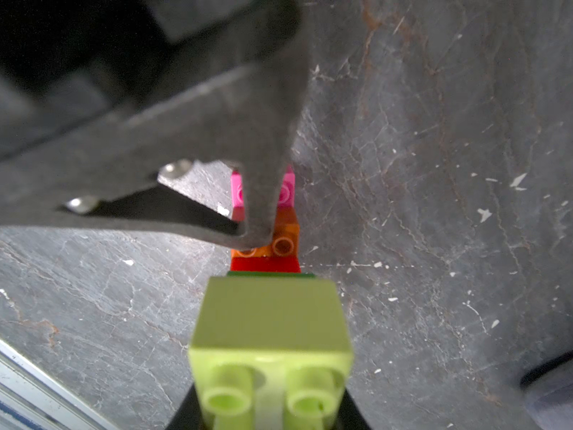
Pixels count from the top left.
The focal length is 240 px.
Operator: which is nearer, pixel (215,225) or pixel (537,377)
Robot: Pixel (215,225)
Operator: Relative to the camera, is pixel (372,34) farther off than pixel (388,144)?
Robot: No
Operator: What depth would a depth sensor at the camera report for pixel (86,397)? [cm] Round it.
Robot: 21cm
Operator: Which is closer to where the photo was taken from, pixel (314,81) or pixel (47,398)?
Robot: Pixel (314,81)
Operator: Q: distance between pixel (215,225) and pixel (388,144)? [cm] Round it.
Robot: 10cm
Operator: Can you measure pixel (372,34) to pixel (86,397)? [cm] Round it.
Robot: 34cm
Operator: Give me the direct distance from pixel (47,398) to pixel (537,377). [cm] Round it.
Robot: 48cm
